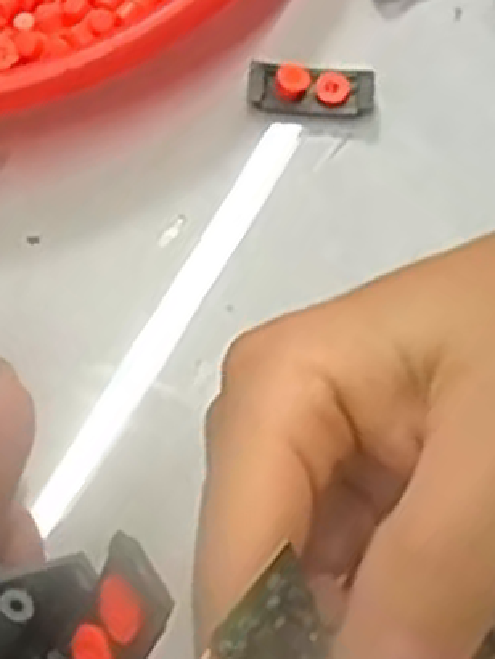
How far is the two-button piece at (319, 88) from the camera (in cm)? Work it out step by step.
Endpoints: (247, 88), (375, 95)
Real span ≈ 3.6 cm
Span in the image = √((375 - 247)² + (95 - 88)²) = 128 px
Focal length ≈ 1150 px
Distance from the camera = focal length · real span / span in the image = 1150 · 3.6 / 128 = 32.3 cm
